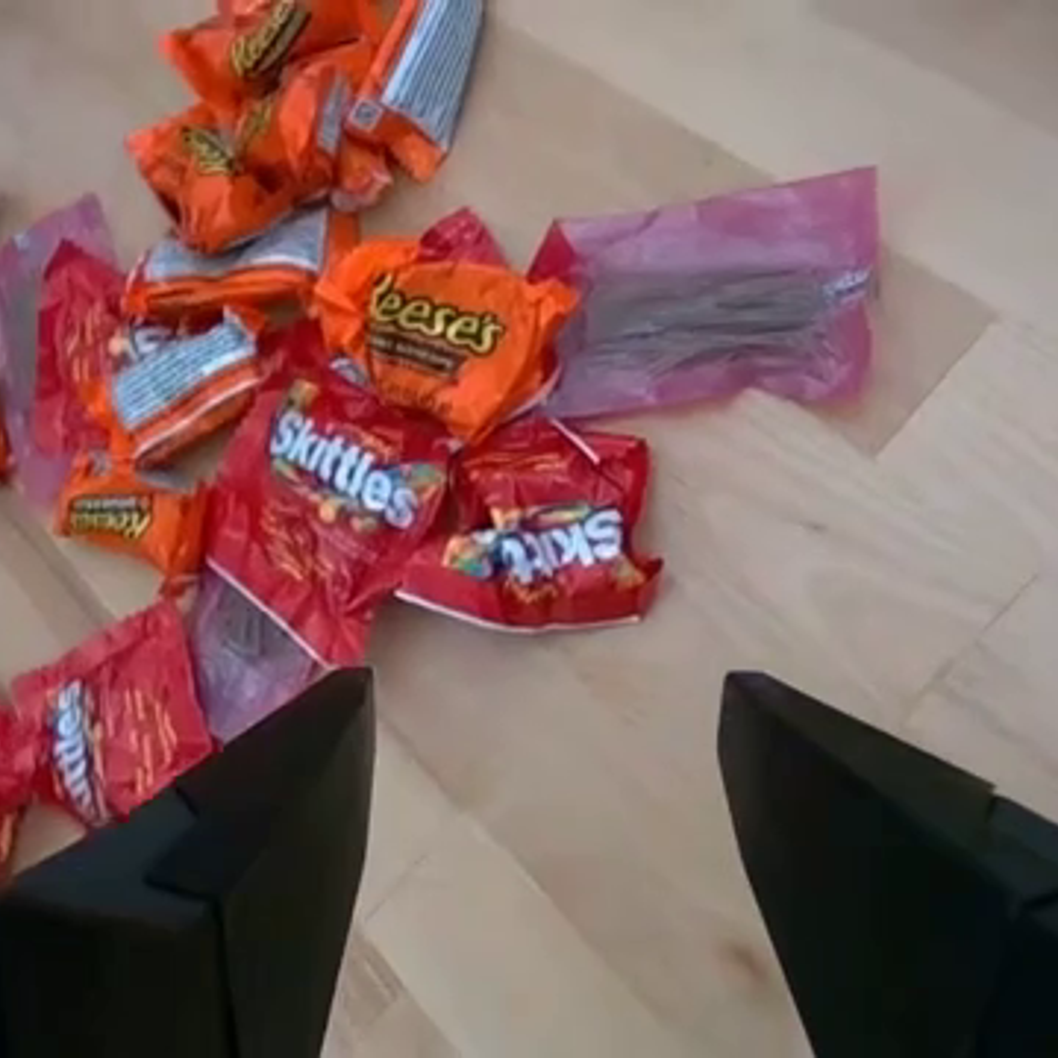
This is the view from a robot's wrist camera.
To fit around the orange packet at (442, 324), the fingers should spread 4.1 centimeters.
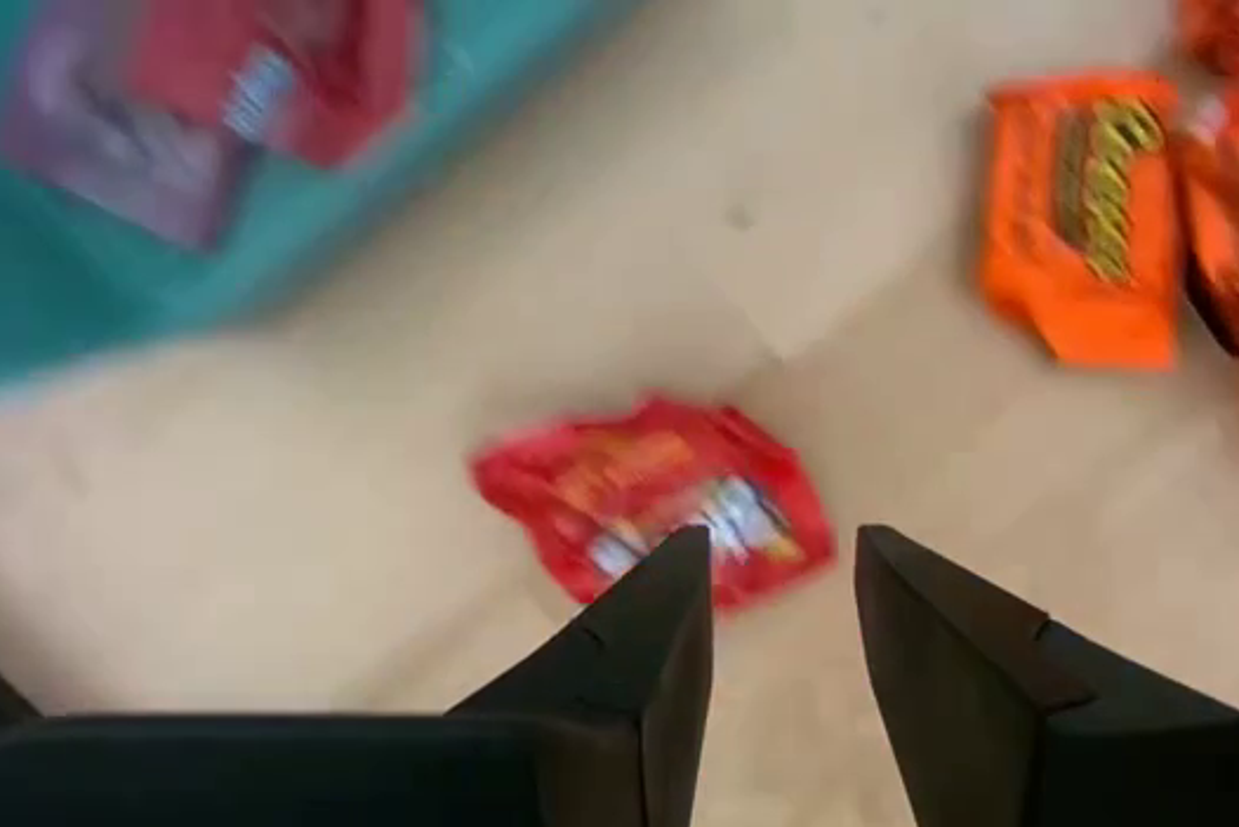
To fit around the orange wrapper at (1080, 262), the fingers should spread 4.6 centimeters.
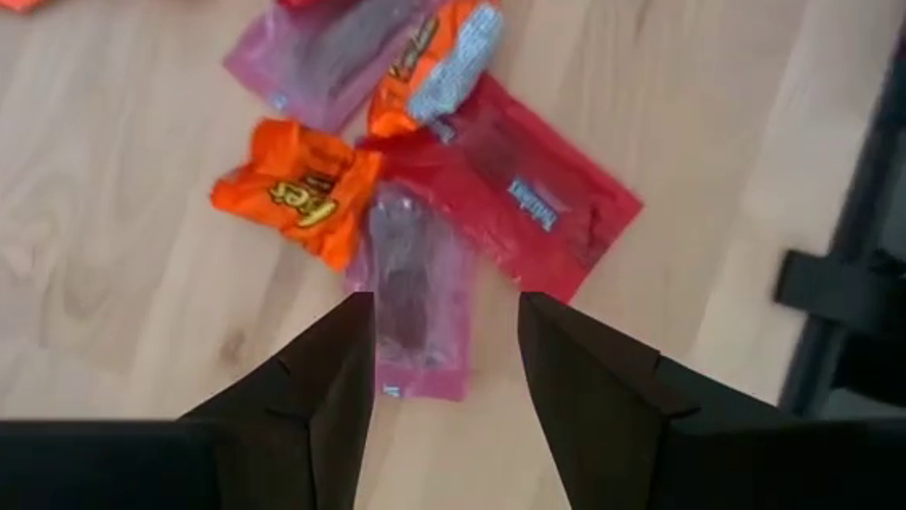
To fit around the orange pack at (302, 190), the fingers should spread 5.1 centimeters.
